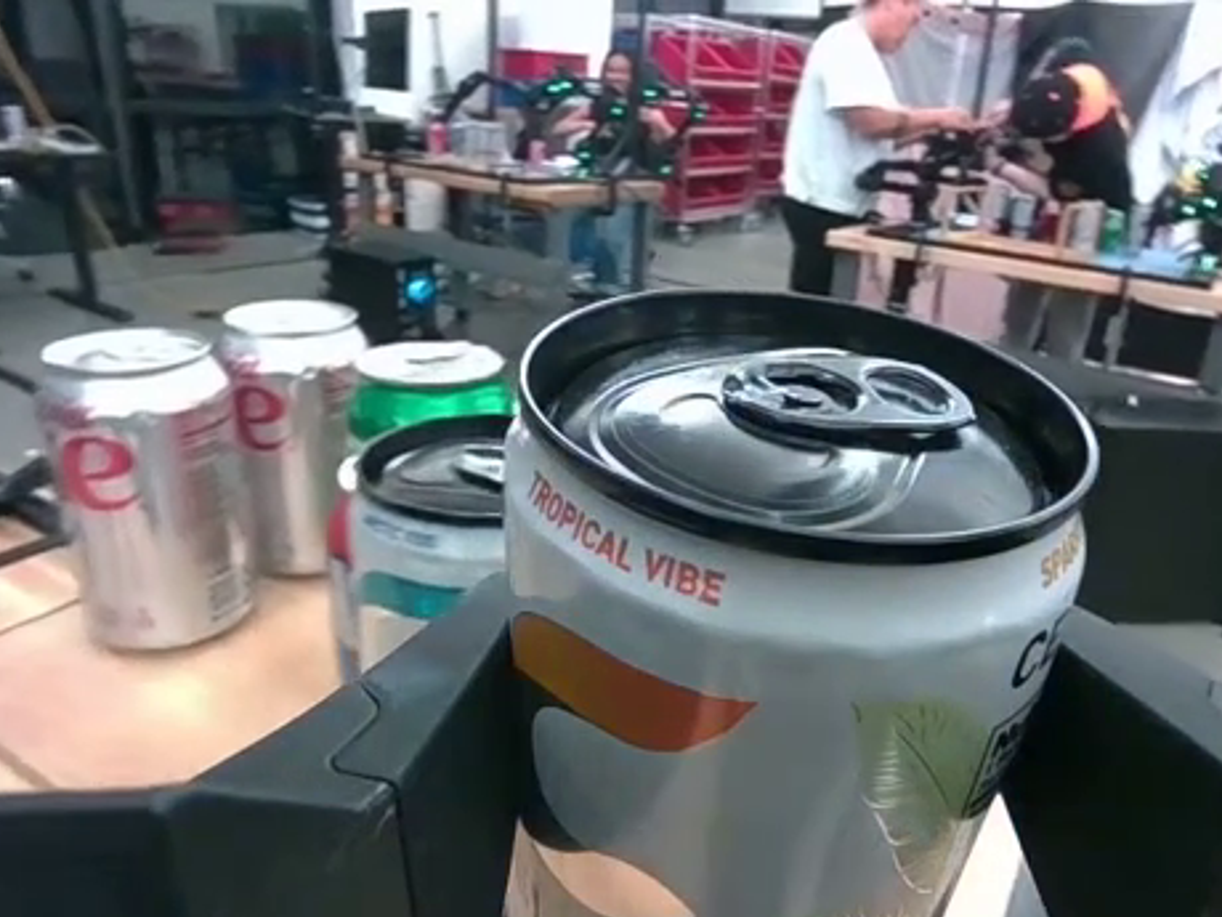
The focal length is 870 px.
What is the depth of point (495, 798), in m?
0.083
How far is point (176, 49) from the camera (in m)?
4.367
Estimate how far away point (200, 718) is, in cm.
32.0
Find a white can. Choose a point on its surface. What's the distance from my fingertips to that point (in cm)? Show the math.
Where the fingertips would meet: at (781, 616), depth ≈ 10.9 cm
White can: at (782, 639), depth ≈ 6.5 cm
Ahead = object depth - fingertip depth = 6.5 - 10.9 = -4.4 cm
Right of the fingertips ≈ -0.4 cm
Down from the fingertips ≈ -0.6 cm
Distance = sqrt(ahead^2 + right^2 + down^2) = sqrt((-4.4)^2 + (-0.4)^2 + (-0.6)^2) = 4.5 cm
